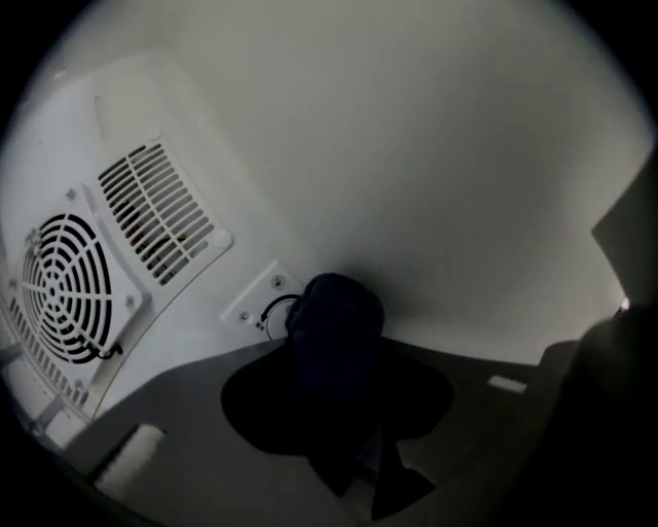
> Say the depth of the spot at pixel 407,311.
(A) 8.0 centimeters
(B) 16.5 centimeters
(A)
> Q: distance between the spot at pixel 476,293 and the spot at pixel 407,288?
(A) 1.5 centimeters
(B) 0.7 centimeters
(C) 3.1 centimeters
(C)
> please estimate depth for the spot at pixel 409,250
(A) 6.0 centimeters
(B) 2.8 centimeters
(A)
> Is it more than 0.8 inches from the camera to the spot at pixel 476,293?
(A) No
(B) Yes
(B)
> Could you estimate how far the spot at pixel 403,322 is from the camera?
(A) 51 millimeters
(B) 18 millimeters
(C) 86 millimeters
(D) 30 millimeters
(C)
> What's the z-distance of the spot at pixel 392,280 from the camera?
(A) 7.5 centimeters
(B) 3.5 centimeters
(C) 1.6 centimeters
(A)
